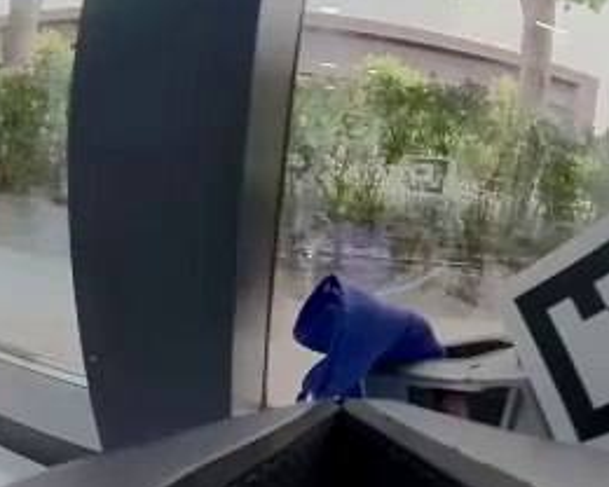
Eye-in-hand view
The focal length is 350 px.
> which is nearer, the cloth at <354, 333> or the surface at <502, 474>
the surface at <502, 474>
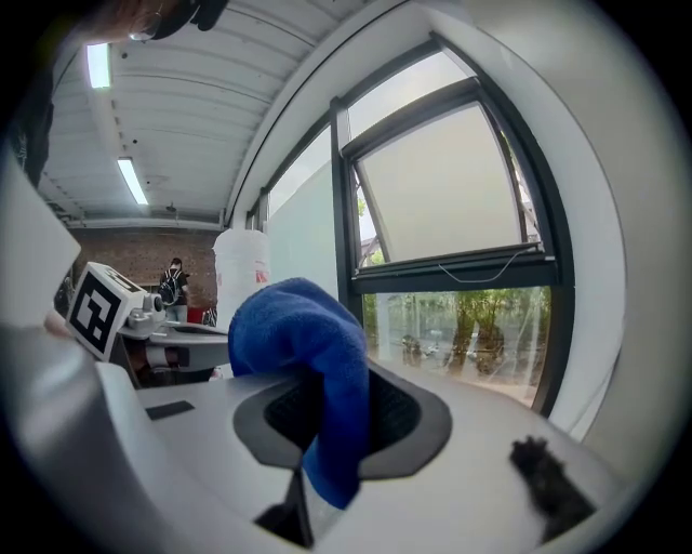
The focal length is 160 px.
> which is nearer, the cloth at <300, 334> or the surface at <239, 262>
the cloth at <300, 334>
